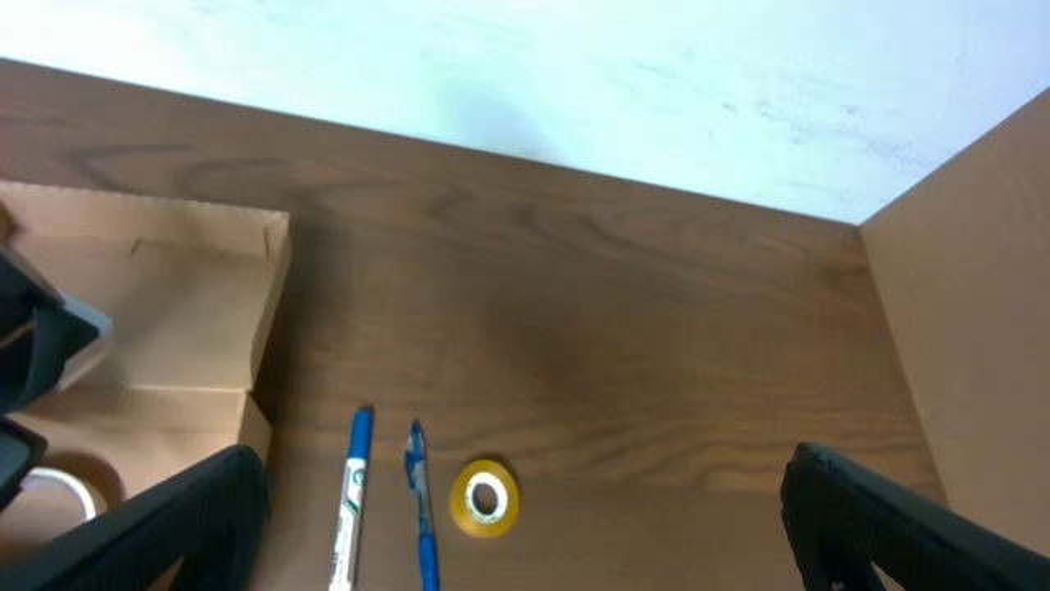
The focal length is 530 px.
[request] Trimming one side off the image so that the box at (x=173, y=263) is cut out, which side goes, the left or right?
[reply] left
[request] Of the two sideways gaps around the box at (x=173, y=263), is the gap to the left border the larger one?
[reply] no
[request] If you covered the half of the photo that doesn't show the marker at (x=351, y=503), which half would stay visible, right or left?
[reply] left
